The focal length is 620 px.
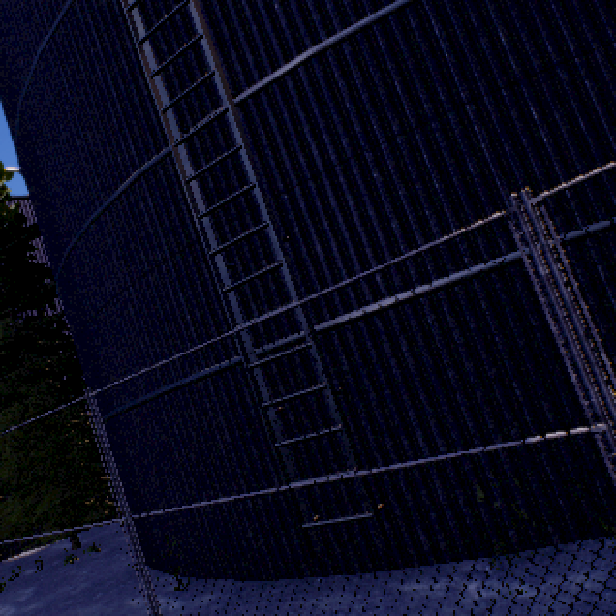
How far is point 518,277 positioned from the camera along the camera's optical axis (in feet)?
23.3

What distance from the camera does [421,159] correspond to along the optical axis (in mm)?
7375

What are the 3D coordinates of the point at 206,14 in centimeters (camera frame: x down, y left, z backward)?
(-381, 139, -821)

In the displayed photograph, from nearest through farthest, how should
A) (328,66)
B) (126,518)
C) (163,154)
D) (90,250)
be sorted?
1. (126,518)
2. (328,66)
3. (163,154)
4. (90,250)

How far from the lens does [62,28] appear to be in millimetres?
9664

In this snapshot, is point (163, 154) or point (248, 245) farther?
point (163, 154)

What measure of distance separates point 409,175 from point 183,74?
134 inches

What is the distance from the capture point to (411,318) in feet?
24.0

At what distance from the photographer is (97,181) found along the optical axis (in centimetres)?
961

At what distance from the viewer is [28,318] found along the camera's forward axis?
1684cm

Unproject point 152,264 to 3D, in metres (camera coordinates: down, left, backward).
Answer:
(-0.65, 2.36, -9.02)

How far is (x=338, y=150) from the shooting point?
7602 mm

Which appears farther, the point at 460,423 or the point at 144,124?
the point at 144,124

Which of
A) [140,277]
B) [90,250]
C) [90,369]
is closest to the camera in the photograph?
[140,277]

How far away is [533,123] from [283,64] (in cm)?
288

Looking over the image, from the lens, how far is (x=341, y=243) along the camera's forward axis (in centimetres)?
760

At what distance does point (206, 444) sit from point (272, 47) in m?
5.34

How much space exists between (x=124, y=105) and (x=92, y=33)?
1345 mm

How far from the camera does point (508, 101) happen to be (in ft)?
23.7

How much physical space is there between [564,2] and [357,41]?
2.08 metres

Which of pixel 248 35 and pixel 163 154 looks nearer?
pixel 248 35

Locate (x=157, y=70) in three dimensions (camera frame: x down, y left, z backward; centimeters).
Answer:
(-312, 202, -811)

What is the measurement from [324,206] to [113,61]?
415cm
